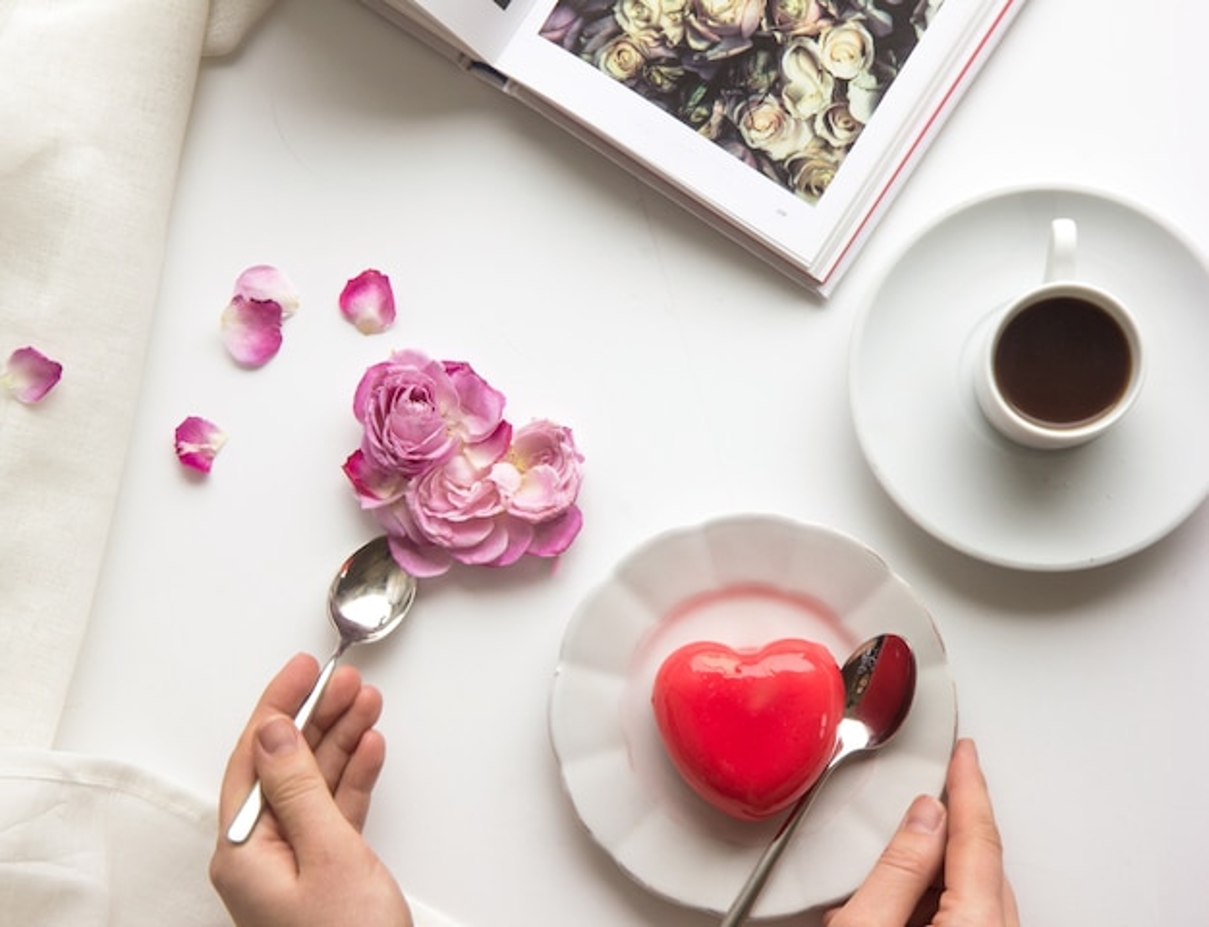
1. In the real world which is larger: the spoon handle located at (300, 723) or the silver spoon located at (358, 622)?
The silver spoon
2. Find the depth of the white coffee cup located at (1059, 358).
78.3 centimeters
3. What's the actual width across the white coffee cup located at (1059, 358)?
6.1 centimeters
